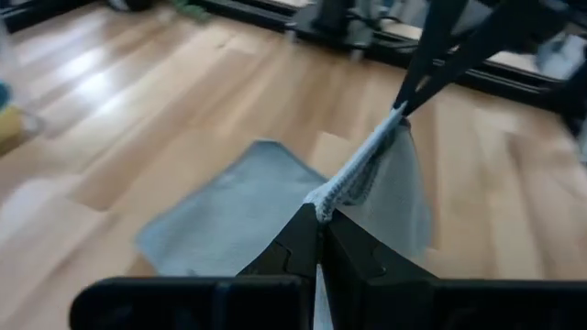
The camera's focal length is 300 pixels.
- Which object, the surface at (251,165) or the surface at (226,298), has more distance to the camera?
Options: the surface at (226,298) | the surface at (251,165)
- the surface at (251,165)
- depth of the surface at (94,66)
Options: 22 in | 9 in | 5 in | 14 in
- 14 in
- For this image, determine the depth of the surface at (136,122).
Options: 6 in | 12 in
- 12 in
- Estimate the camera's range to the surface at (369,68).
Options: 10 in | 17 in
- 17 in
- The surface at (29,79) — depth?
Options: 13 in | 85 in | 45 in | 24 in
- 13 in
